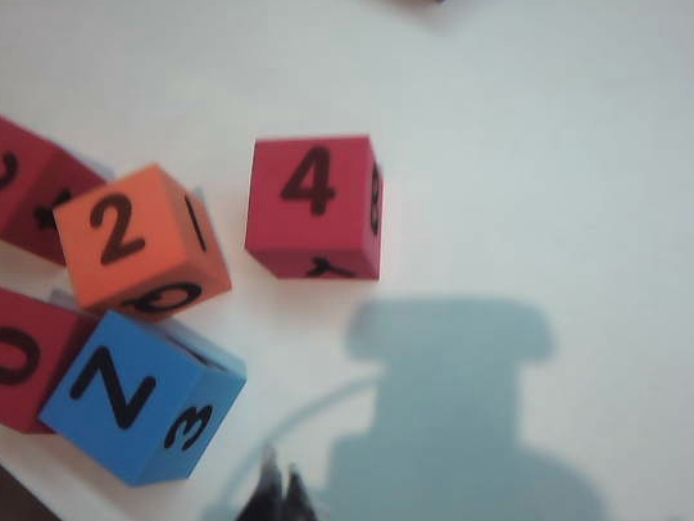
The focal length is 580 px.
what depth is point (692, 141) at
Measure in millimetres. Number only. 265
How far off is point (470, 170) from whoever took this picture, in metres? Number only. 0.280
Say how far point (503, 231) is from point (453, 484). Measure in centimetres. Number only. 11.2
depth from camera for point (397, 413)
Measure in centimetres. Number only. 25.1
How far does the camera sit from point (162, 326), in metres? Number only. 0.284
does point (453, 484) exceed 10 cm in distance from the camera Yes.
